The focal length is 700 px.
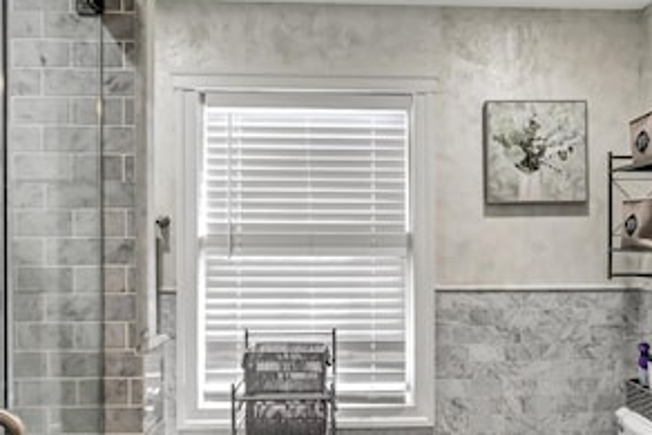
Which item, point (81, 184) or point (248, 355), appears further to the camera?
point (248, 355)

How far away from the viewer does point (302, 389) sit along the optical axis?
9.36 ft

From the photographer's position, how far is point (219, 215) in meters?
3.15

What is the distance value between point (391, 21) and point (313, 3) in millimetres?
351

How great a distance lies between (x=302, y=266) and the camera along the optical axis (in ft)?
10.3

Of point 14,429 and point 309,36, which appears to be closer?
point 14,429

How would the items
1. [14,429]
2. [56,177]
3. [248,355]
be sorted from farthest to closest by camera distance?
[248,355]
[56,177]
[14,429]

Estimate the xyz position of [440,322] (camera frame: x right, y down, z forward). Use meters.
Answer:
(0.52, 0.47, 3.05)

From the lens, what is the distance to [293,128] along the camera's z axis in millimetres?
3157

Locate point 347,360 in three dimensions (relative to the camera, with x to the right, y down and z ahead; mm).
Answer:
(104, 639, 3103)

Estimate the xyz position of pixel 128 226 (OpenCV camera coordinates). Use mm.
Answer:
(-411, 20, 1538)

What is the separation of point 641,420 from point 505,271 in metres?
0.84

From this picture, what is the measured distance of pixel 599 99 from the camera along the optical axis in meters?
3.06

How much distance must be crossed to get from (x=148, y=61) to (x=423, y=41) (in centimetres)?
179

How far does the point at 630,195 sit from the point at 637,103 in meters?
0.42

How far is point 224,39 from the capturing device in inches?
123

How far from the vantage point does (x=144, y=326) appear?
61.1 inches

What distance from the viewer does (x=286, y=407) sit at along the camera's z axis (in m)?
2.86

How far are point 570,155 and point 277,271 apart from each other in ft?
4.63

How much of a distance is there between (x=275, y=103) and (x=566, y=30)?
1.35 m

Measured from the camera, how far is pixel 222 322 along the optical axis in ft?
10.3

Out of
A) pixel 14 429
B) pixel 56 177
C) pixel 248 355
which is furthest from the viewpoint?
pixel 248 355

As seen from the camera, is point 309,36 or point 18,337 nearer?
point 18,337
